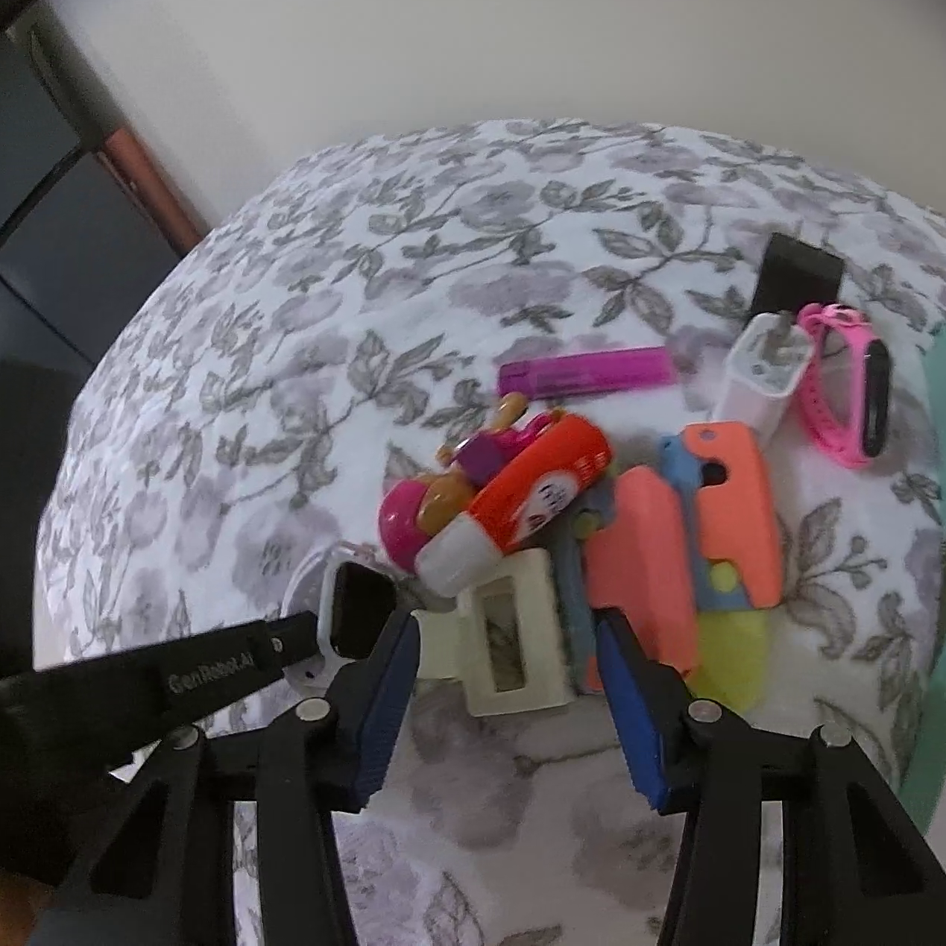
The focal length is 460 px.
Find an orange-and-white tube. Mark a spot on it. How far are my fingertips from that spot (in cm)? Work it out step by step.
Where the fingertips would meet: pixel (507, 628), depth ≈ 12.9 cm
Orange-and-white tube: pixel (563, 463), depth ≈ 14.7 cm
Forward = object depth - fingertip depth = 14.7 - 12.9 = 1.8 cm
Right of the fingertips ≈ 1.8 cm
Down from the fingertips ≈ -4.9 cm
Total distance = sqrt(forward^2 + right^2 + down^2) = sqrt(1.8^2 + 1.8^2 + (-4.9)^2) = 5.5 cm
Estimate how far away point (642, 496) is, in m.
0.14
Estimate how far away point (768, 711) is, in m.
0.13
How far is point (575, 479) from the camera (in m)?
0.15
